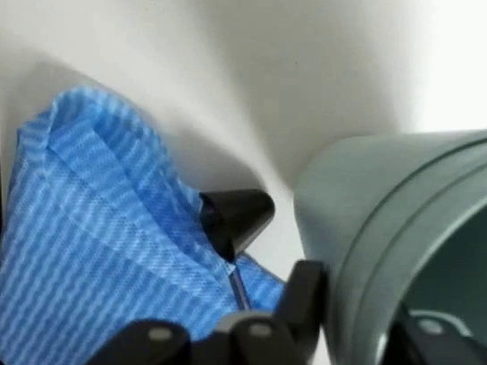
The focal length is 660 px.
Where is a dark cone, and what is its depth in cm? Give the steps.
Pixel: (237, 213)
Edge pixels: (237, 190), (237, 256)
Size in pixels = 256 - 190 = 66 px
Physical size ≈ 3.0 cm
Distance = focal length · physical size / size in pixels = 660 · 3.0 / 66 = 30.0 cm
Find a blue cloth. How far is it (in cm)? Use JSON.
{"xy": [110, 262], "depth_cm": 32.0}
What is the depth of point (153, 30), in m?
0.291
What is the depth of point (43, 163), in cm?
30.4
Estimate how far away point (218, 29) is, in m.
0.283
